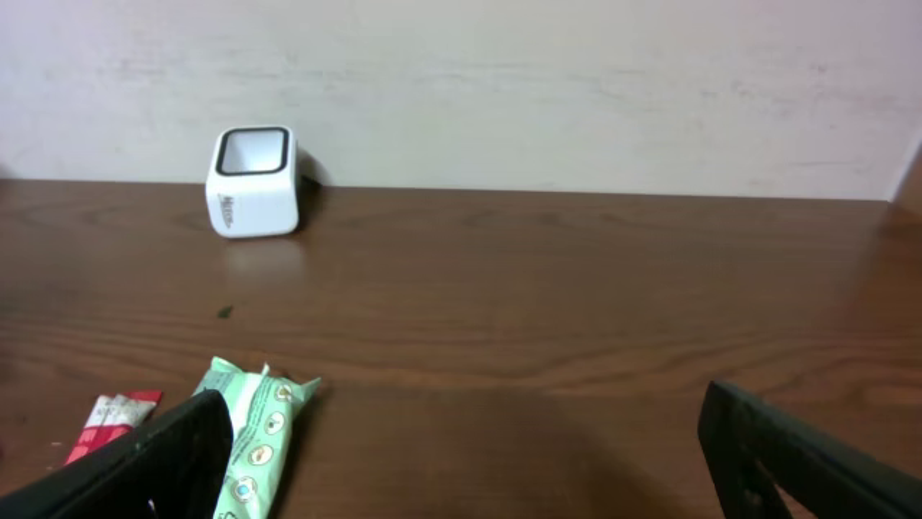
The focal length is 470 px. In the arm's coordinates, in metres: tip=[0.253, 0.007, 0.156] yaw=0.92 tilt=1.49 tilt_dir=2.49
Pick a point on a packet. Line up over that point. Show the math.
Packet: at (267, 398)
Where the gripper would land: below the image
Offset right in the image ≈ -0.112 m
Offset up in the image ≈ 0.131 m
Image right, in the arm's axes = (cos(yaw), sin(yaw)) = (cos(0.92), sin(0.92)) = (0.606, 0.796)
Image up, in the arm's axes = (-sin(yaw), cos(yaw)) = (-0.796, 0.606)
Move = offset right · image right + offset up · image up = -0.112 · (0.606, 0.796) + 0.131 · (-0.796, 0.606) = (-0.172, -0.010) m
Goal = tip + move = (0.253, 0.007) + (-0.172, -0.010) = (0.081, -0.003) m
Length of the move = √((-0.172)² + (-0.010)²) = 0.172 m
Lined up already (within 0.02 m)? 0.172 ≥ 0.02, so no
